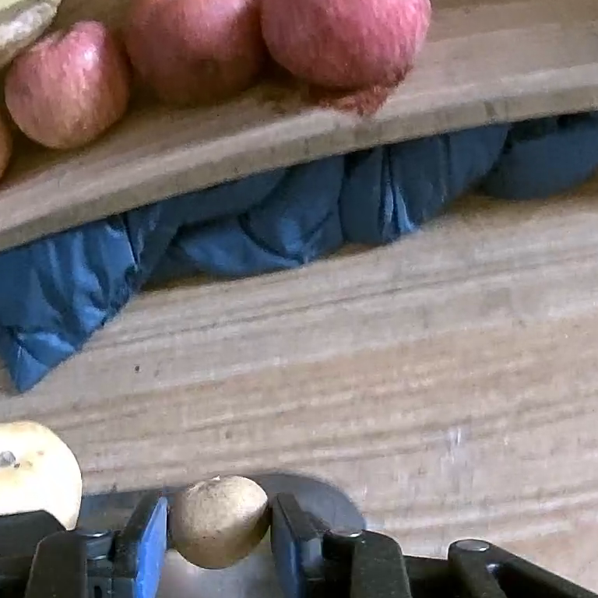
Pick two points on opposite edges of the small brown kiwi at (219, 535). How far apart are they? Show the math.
Actual size ≈ 2.4 cm
Opposite edges: (219, 476), (219, 569)
Size in pixels = 569 − 476 = 93 px
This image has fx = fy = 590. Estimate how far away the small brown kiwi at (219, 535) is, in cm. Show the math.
Distance from the camera = focal length × actual size / size in pixels = 590 × 2.4 / 93 = 15.2 cm
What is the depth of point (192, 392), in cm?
24.9
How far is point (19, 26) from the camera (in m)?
0.225
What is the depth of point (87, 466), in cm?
25.0
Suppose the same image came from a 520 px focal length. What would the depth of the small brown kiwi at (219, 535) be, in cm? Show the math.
Distance from the camera = focal length × actual size / size in pixels = 520 × 2.4 / 93 = 13.4 cm
